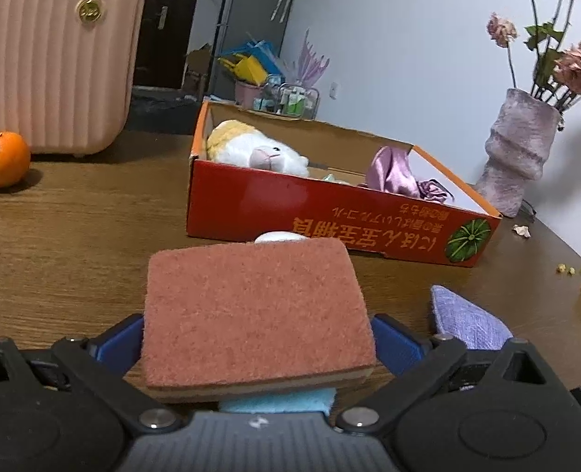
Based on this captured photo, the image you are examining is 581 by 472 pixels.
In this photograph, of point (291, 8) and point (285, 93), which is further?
point (291, 8)

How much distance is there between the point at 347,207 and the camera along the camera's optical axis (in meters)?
0.292

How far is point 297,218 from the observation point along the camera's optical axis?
0.291m

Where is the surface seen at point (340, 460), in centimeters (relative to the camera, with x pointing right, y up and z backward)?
(0.9, -3.7, -4.9)

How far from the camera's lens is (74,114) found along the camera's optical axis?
312mm

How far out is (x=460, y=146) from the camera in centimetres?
99.3

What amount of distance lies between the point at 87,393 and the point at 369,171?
305 millimetres

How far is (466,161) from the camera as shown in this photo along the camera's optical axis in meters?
0.974

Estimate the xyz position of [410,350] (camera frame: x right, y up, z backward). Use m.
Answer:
(0.041, -0.038, -0.109)

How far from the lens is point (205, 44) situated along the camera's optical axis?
12.728ft

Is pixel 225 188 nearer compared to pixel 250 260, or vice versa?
pixel 250 260

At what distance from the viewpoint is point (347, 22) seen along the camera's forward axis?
165.6 centimetres

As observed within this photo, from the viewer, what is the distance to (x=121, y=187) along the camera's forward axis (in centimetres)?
32.4

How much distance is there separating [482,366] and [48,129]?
1.399 feet

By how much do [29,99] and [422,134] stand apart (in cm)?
119.2

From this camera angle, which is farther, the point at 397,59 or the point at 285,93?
the point at 285,93

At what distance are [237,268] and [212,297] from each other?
18 mm

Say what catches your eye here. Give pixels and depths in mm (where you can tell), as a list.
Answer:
- foam puck (279, 238)
- box (337, 219): 298 mm
- plush toy (258, 149): 279 mm
- suitcase (25, 52): 249 mm
- sponge (258, 312): 139 mm
- satin cloth (395, 175): 324 mm
